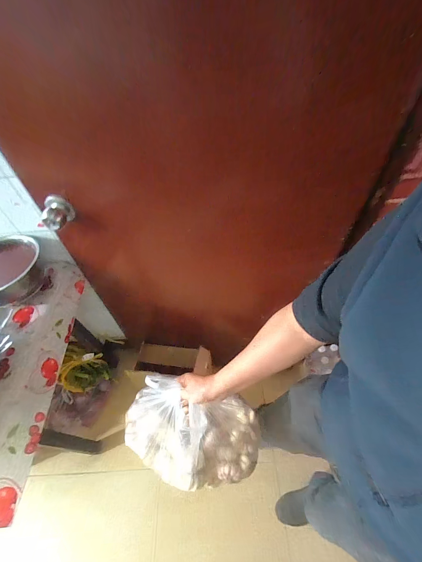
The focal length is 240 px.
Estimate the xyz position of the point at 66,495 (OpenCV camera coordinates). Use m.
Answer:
(-0.626, 0.933, 1.061)

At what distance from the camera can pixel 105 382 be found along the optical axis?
123.0cm

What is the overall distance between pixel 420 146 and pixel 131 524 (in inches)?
61.93

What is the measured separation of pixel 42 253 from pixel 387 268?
979 mm

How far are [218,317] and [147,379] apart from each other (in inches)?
27.80

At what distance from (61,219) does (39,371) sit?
16.98 inches

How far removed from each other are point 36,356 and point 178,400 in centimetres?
45.9

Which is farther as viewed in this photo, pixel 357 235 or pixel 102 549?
pixel 102 549

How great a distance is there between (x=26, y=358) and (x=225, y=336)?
31.86 inches

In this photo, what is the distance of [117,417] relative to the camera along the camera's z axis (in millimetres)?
1235

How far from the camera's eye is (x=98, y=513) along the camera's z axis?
1.038 metres

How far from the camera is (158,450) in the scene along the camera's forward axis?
59.9 centimetres

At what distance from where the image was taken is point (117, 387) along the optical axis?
1253 millimetres

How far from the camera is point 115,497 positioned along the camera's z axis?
1064 mm

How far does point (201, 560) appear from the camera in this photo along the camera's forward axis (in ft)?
3.073

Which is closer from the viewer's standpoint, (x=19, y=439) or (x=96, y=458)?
(x=19, y=439)

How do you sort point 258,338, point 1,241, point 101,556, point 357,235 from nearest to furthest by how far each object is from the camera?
point 258,338, point 357,235, point 1,241, point 101,556

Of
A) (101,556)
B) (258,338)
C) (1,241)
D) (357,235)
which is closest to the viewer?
(258,338)

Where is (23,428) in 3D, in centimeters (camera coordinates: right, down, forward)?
(-46.5, 36.6, 60.7)

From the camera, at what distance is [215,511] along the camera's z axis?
1.033m

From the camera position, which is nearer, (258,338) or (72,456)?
(258,338)

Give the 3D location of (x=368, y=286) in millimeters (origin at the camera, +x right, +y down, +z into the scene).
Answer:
(159, 5, 246)

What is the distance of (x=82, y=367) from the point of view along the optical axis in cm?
118.1
